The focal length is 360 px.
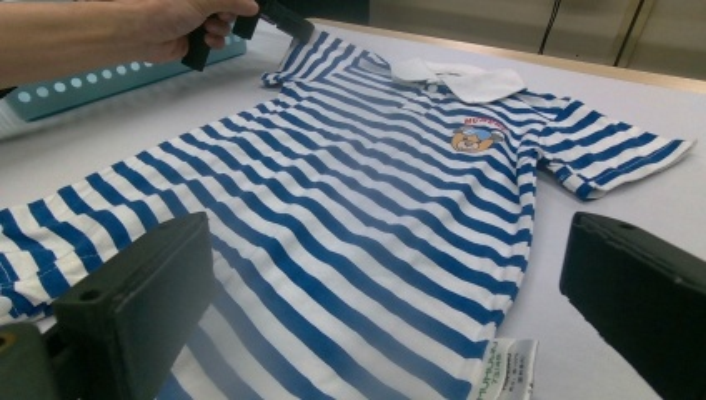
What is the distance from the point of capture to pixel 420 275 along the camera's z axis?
183 millimetres

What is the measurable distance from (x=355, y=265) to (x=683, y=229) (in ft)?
0.607

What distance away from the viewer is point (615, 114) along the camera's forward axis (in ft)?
1.007

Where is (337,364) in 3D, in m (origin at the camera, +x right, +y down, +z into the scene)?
(-0.006, 0.069, 0.150)

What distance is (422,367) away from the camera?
0.146m

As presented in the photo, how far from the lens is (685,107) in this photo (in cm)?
30.8

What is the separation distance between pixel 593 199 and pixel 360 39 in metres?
0.399

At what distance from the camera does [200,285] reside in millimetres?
81

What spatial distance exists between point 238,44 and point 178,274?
0.484m

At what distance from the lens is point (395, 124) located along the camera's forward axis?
12.10 inches

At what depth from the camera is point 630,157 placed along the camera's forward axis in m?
0.251

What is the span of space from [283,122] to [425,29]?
4.834 ft

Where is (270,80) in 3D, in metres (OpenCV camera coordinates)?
(-0.089, -0.128, 0.393)

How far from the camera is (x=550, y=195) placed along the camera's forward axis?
22.9 centimetres

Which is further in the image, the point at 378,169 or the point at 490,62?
the point at 490,62

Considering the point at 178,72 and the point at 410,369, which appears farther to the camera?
the point at 178,72

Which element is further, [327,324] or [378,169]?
[378,169]

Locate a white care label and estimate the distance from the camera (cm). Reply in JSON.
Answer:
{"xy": [503, 367], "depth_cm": 13.2}
